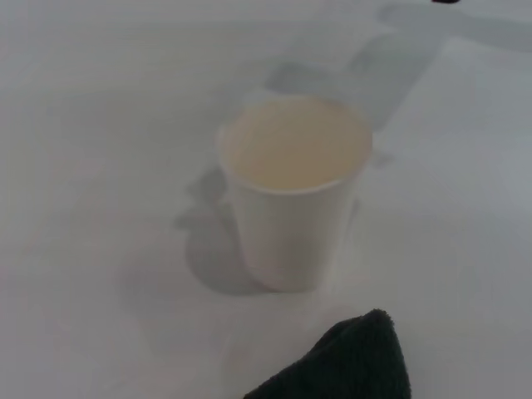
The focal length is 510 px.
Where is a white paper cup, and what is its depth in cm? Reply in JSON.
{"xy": [291, 228], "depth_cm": 22.3}
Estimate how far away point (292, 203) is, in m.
0.21
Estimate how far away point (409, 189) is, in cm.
32.7
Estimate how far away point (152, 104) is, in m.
0.40
